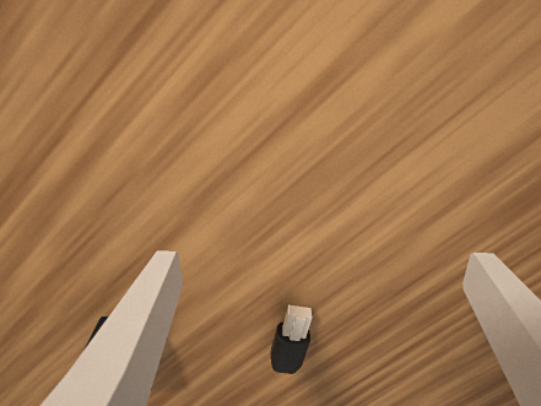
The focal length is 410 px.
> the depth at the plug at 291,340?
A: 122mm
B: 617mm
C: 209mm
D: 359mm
C
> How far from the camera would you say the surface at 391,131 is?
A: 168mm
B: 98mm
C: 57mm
A
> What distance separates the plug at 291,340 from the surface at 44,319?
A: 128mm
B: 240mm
A
